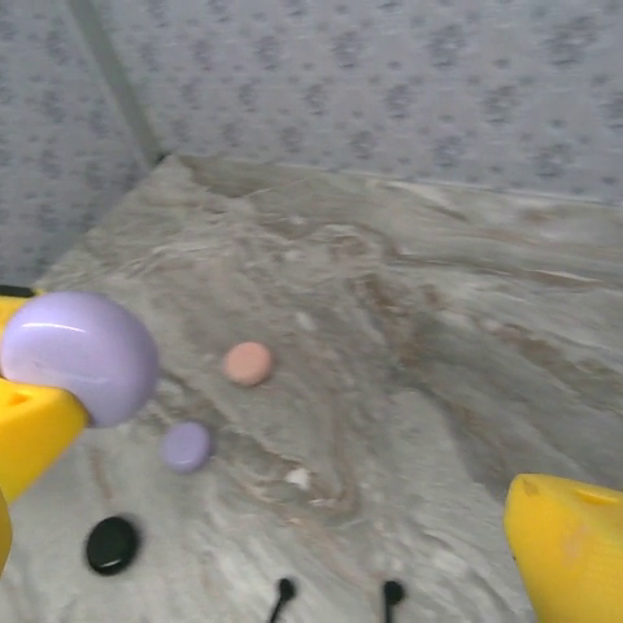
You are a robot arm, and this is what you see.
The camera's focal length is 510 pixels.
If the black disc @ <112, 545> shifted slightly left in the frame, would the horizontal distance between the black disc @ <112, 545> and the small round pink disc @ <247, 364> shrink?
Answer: no
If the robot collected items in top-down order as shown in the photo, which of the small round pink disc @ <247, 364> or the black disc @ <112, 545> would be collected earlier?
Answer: the small round pink disc
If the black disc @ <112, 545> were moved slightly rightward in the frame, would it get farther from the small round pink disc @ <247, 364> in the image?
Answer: no
